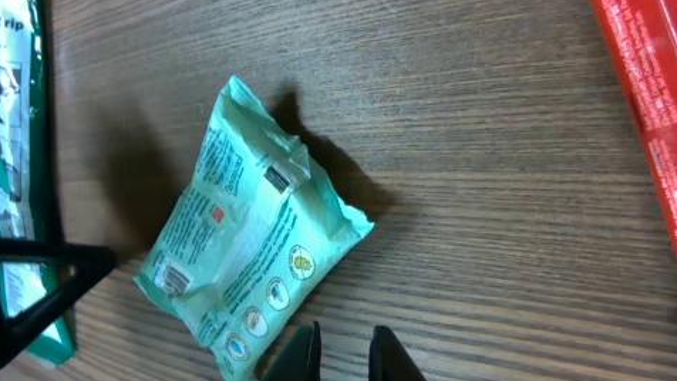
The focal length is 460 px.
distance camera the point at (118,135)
approx. 256 millimeters
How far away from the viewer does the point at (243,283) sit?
approx. 187 millimeters
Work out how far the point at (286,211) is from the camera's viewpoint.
approx. 164 millimeters
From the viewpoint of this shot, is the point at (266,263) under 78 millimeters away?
no
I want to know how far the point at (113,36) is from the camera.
approx. 242 millimeters
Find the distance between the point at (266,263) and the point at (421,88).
approx. 86 millimeters
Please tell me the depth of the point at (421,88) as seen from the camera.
approx. 157 millimeters
